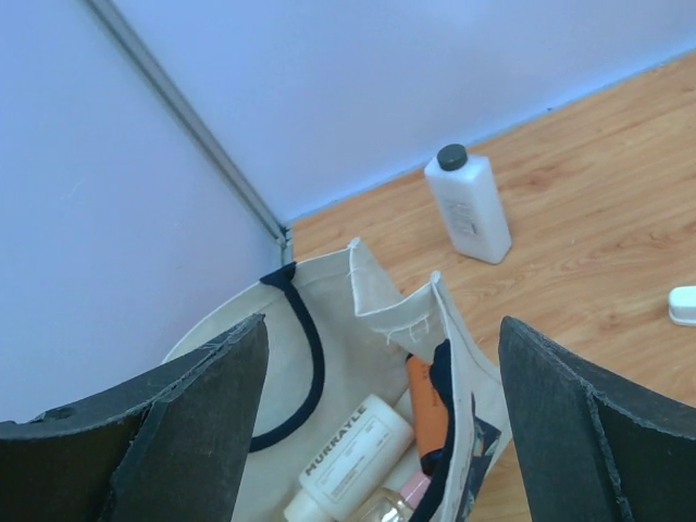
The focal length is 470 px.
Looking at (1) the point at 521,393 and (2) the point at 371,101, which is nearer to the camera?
(1) the point at 521,393

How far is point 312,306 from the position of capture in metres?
0.439

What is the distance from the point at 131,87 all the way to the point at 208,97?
0.130m

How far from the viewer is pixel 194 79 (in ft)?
2.460

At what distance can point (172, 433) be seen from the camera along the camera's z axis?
81 mm

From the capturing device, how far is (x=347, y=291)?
1.407 feet

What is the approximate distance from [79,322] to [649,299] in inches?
23.36

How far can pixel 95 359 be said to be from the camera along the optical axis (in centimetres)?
43.6

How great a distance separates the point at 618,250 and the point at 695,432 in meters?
0.599

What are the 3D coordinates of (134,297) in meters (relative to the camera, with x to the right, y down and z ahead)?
(-0.225, 0.039, 0.516)

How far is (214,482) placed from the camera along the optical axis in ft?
0.333

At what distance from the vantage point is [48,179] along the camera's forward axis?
0.468 meters

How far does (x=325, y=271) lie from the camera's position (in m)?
0.411

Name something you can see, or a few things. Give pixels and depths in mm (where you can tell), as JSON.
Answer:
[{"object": "cream tote bag", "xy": [352, 315]}, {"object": "white bottle", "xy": [352, 457], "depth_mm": 478}]

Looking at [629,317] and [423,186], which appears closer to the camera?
[629,317]

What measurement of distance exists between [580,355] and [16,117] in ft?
2.035

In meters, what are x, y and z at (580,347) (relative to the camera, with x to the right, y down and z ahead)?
(0.267, 0.099, 0.517)

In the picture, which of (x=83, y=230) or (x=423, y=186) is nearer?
(x=83, y=230)
